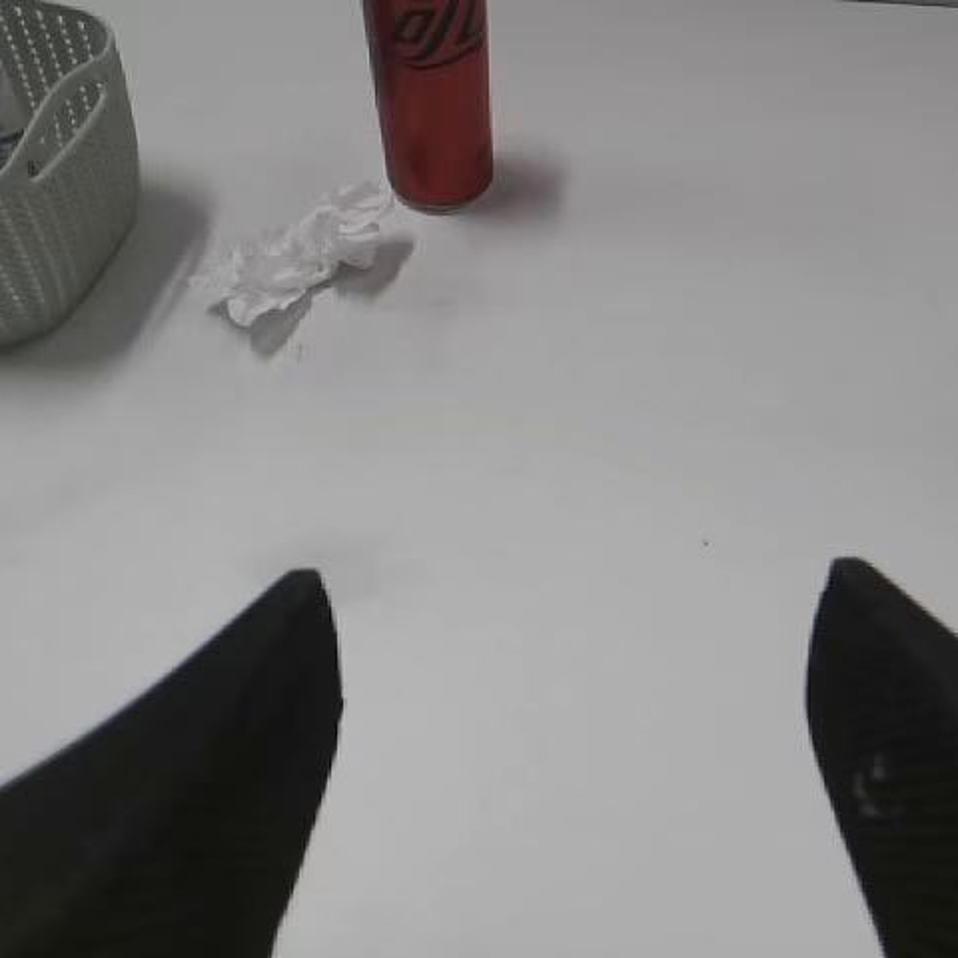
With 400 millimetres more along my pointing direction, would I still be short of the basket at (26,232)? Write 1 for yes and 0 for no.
0
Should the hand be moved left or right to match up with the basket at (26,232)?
Should be left.
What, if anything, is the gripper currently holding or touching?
Nothing; the gripper is empty.
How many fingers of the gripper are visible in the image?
Two gripper fingers are visible.
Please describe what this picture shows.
The picture shows a white surface with a red can bearing black lettering, a crumpled piece of white paper or tissue, and part of a light grey woven-style basket, with two dark gripper fingers in the foreground.
